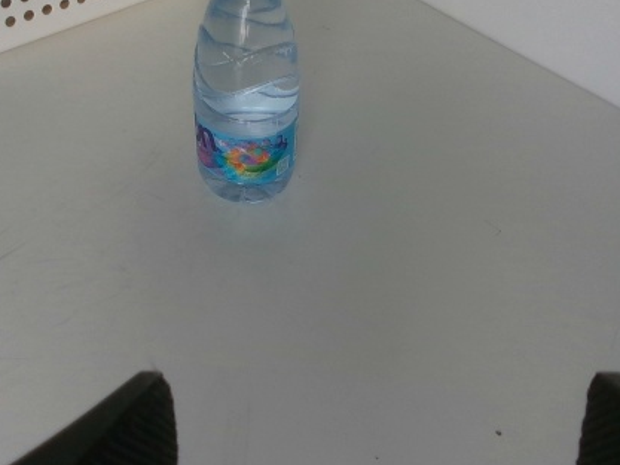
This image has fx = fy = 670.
Q1. Please report the distance between the lens and the dustbin @ x=21, y=2. Answer in centimetres. Roughly is fine.
A1. 54 cm

Q2. How far off is the bottle @ x=246, y=106 from whoever took this picture in centimetres? Roughly is fine.
A2. 40 cm

Q3. What's the spatial distance between the bottle @ x=246, y=106 and the dustbin @ x=21, y=2 in centimetres? Roughly is fine.
A3. 26 cm

Q4. How far does the surface at x=414, y=256 sit from the surface at x=37, y=277 in centimetres? Roughly is fine.
A4. 23 cm

Q5. depth of the surface at x=414, y=256
Answer in centimetres. Roughly is fine.
A5. 44 cm

Q6. Are the camera and the surface at x=586, y=17 separated by more than 130 cm? (yes/no)
A6. no

Q7. Need to know the nearer one: the surface at x=362, y=39 or the surface at x=525, y=369.
A7. the surface at x=525, y=369

Q8. Find the distance between the surface at x=394, y=60 and the camera. Answer in centimetres. Roughly is fine.
A8. 59 cm

